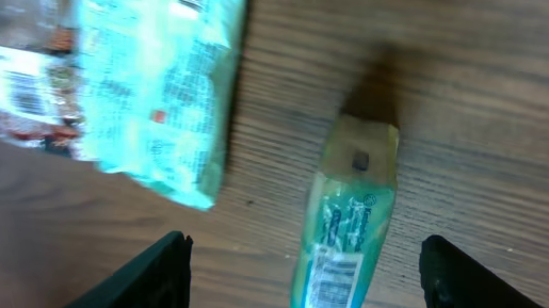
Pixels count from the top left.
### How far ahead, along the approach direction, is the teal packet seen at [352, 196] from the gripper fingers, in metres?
Close to 0.015 metres.

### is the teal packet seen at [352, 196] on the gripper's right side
Yes

